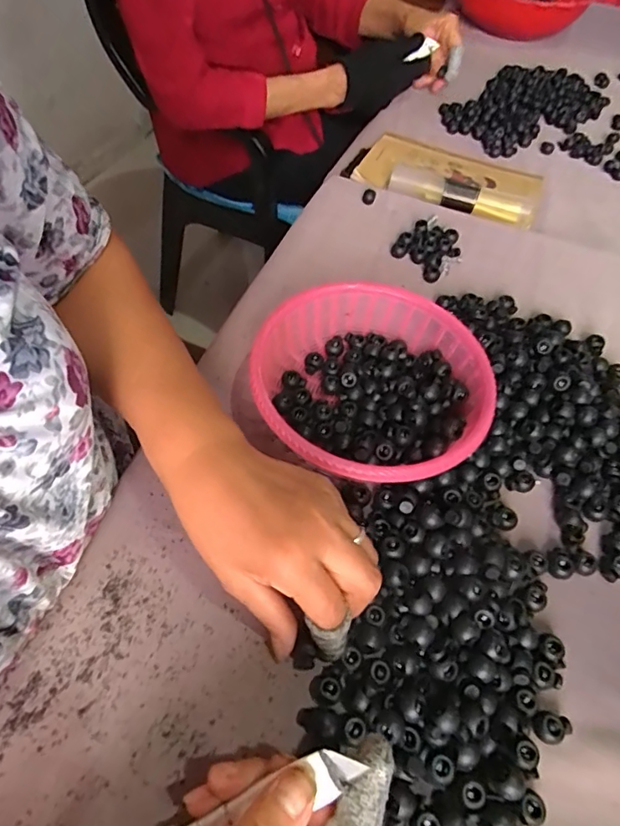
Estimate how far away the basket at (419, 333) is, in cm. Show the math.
Edge pixels: (248, 383), (495, 383)
True size ~ 18.3 cm
Size in pixels = 495 - 248 = 247 px
Focal length ~ 500 px
Distance = focal length * true size / size in pixels = 500 * 18.3 / 247 = 37.0 cm
